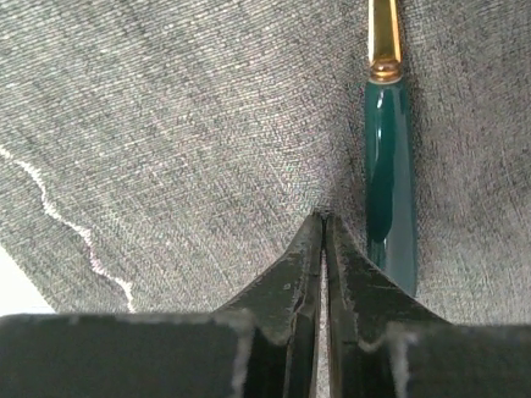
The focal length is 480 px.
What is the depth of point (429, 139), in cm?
14.3
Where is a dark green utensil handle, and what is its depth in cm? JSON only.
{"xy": [391, 210], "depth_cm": 14.5}
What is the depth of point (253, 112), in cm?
13.4
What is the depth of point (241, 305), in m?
0.081
